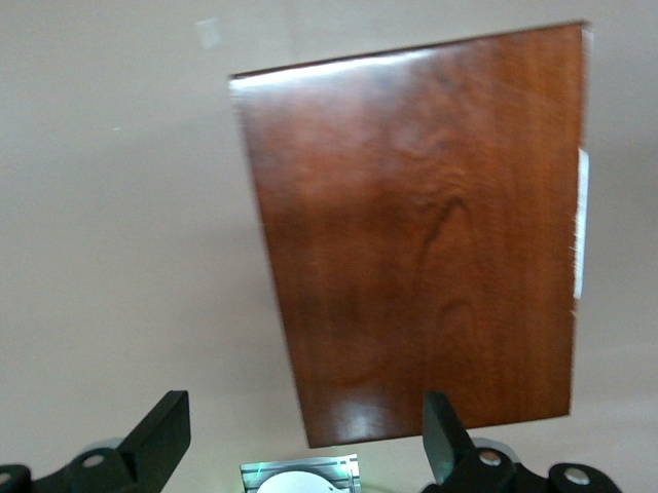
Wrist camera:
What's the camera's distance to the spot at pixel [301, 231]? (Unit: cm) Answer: ~32 centimeters.
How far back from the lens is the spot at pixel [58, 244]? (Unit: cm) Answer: ~54 centimeters.
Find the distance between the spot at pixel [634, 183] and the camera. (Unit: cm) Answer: ~52 centimeters.
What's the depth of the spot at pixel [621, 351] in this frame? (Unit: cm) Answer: ~60 centimeters.
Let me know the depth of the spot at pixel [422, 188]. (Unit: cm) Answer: ~31 centimeters.
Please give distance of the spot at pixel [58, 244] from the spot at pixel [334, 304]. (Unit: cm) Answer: ~43 centimeters.
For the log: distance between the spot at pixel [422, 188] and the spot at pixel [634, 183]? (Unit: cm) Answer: ~39 centimeters.
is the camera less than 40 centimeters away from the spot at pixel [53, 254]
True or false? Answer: False.
